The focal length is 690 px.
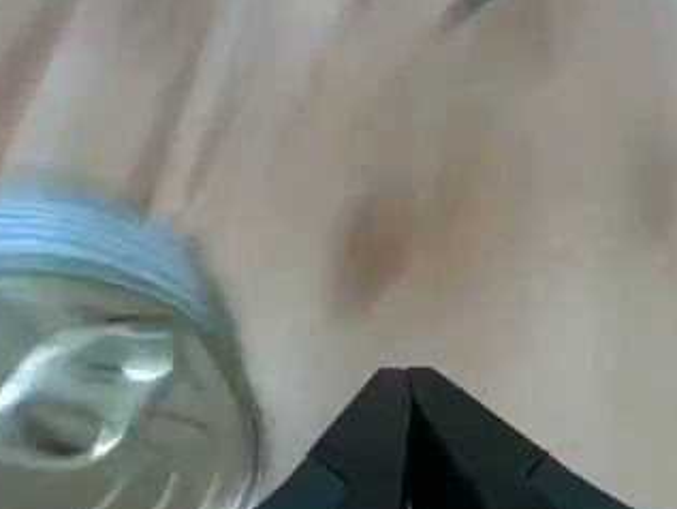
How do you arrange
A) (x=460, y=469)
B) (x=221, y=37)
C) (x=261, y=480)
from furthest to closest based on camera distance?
1. (x=221, y=37)
2. (x=261, y=480)
3. (x=460, y=469)

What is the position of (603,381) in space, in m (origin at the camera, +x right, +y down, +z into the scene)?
(0.078, 0.038, 0.202)

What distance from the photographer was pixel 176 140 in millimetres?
210

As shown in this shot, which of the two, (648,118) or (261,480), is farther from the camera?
(648,118)

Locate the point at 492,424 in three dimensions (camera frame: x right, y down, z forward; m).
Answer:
(0.018, 0.020, 0.082)

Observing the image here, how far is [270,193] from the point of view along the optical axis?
20.8 cm

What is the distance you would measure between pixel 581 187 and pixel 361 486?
192 millimetres

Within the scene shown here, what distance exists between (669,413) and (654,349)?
0.02 m

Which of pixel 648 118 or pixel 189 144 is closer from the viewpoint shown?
pixel 189 144

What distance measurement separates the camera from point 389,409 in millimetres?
87

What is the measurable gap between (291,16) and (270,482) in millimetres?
156

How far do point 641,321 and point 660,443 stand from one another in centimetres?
3.8

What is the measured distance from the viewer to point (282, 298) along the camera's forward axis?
19.3 centimetres

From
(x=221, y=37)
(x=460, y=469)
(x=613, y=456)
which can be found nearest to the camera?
(x=460, y=469)

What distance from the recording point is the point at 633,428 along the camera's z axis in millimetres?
197

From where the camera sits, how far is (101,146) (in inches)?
8.01

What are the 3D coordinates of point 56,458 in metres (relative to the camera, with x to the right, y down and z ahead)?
(-0.066, 0.048, 0.160)

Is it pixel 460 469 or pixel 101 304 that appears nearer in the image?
pixel 460 469

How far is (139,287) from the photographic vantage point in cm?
18.2

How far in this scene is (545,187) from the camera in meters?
0.23

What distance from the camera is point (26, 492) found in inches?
6.13

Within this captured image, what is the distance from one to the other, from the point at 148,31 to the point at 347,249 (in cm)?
9.7

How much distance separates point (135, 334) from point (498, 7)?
184 mm
